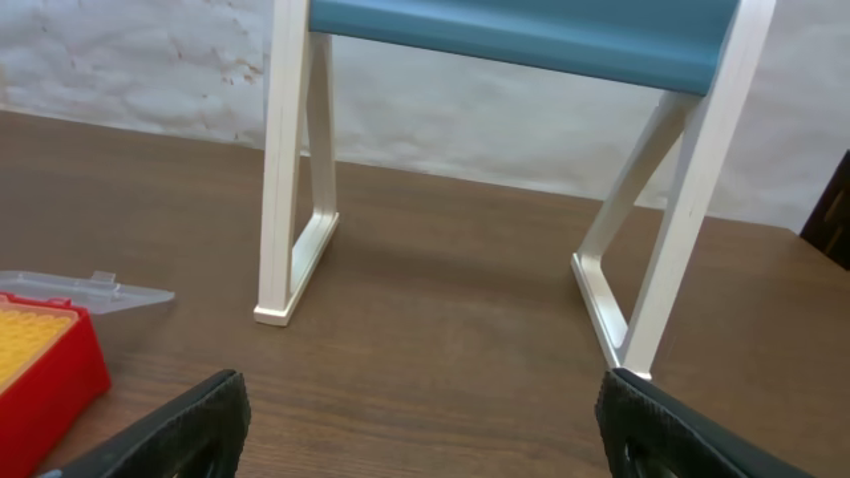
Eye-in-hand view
end effector lateral offset to the box at (40, 359) = 19.7cm to the left
the box at (40, 359) forward offset from the fingertips along the gripper's pointing direction = 8.8cm
TCP lateral offset to the stand at (518, 33) = 5.6cm to the right
forward distance from the jaw tips along the gripper's pointing direction to the stand at (518, 33) = 23.0cm
Up/down (gripper camera) from the gripper axis to the stand at (518, 33) = Up
